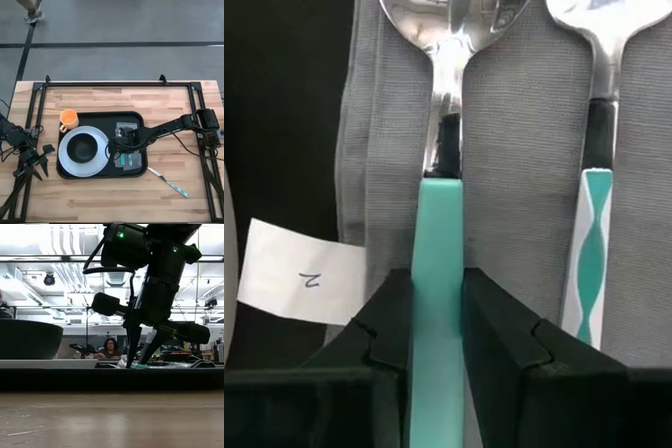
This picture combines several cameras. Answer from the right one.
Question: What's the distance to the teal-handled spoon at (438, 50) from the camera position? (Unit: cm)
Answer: About 9.9 cm.

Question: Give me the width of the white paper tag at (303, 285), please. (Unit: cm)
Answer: About 2.4 cm, judging by the image.

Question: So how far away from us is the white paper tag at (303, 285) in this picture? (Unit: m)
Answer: It's about 0.115 m away.

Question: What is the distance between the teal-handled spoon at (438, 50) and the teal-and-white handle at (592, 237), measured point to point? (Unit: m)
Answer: Somewhere around 0.059 m.

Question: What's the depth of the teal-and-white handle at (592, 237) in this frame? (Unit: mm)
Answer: That's 98 mm.

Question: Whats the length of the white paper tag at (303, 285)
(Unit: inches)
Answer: Somewhere around 1.4 in.

